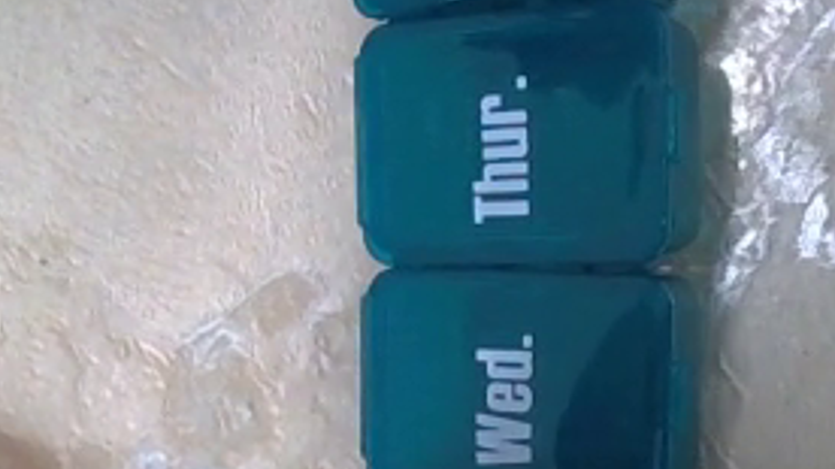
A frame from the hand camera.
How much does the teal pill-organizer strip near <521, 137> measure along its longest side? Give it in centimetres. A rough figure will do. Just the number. 4
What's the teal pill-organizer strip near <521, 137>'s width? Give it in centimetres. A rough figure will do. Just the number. 3
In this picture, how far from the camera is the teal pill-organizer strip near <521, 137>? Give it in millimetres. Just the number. 130
